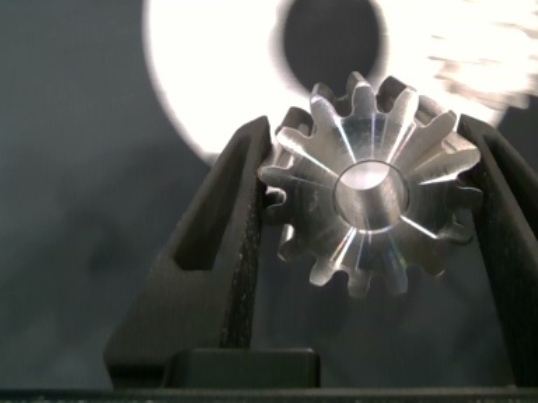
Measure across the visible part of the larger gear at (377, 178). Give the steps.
True size ≈ 4.9 cm
Edge pixels: (315, 282), (426, 98)
Apparent size = √((426 − 315)² + (282 − 98)²) = 215 px
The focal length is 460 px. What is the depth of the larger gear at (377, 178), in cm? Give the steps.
Distance = focal length × true size ÷ apparent size = 460 × 4.9 ÷ 215 = 10.5 cm
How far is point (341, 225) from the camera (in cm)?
10.1
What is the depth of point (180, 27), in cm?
18.2
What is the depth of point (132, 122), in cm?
19.5
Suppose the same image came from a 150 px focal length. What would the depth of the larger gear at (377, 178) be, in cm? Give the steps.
Distance = focal length × true size ÷ apparent size = 150 × 4.9 ÷ 215 = 3.4 cm
